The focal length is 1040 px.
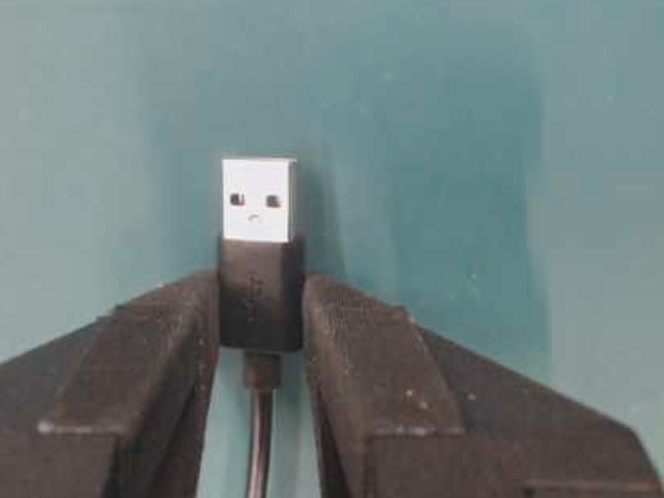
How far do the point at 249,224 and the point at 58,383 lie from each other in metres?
0.075

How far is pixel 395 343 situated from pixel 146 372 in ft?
0.092

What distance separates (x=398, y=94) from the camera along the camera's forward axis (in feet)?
0.528

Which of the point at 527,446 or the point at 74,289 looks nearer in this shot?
the point at 527,446

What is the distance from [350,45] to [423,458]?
0.300ft

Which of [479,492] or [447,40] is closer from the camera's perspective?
[479,492]

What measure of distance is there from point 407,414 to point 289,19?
87mm

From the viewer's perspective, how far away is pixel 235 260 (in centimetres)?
16.8

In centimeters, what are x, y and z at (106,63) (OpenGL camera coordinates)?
(-3.6, 3.0, -16.4)

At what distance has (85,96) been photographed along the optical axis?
0.165 metres

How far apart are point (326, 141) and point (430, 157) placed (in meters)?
0.016

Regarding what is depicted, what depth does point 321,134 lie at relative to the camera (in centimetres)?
16.3

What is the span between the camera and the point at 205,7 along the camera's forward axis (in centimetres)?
16.1

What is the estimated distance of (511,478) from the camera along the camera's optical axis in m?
0.081

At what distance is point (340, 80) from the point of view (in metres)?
0.162

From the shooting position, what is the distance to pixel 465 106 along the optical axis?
6.31 inches

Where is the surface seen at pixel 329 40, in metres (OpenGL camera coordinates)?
(0.000, 0.032, -0.161)

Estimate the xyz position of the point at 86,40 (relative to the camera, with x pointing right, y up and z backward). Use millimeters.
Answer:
(-39, 33, -164)

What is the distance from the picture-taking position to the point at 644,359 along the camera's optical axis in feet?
0.537

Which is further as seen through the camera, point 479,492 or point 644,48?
point 644,48

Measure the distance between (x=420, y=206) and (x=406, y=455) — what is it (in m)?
0.084
